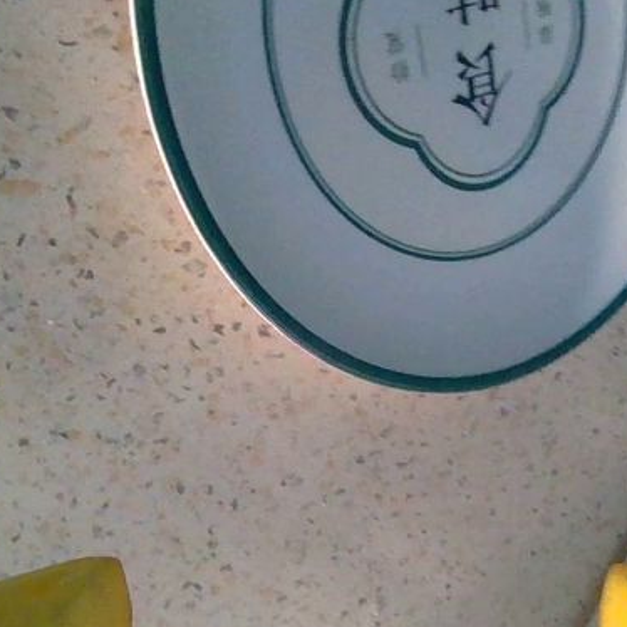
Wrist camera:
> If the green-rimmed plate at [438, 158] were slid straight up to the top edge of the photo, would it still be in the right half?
yes
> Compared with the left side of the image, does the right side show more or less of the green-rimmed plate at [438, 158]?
more
